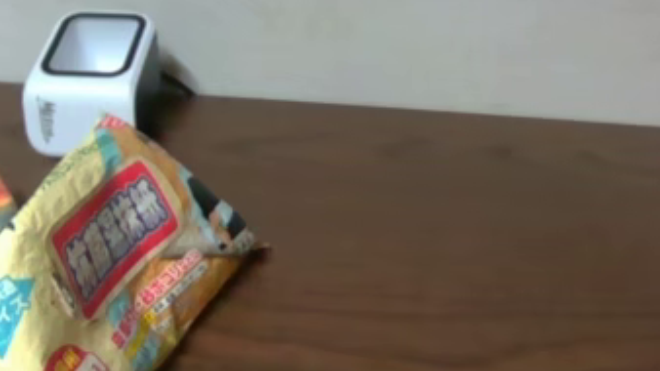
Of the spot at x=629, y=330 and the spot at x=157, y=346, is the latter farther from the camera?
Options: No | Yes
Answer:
No
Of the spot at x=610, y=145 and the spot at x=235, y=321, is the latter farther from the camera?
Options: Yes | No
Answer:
No
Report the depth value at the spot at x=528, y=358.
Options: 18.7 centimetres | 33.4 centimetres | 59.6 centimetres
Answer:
33.4 centimetres
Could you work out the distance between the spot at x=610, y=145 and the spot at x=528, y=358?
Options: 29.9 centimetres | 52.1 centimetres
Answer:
29.9 centimetres
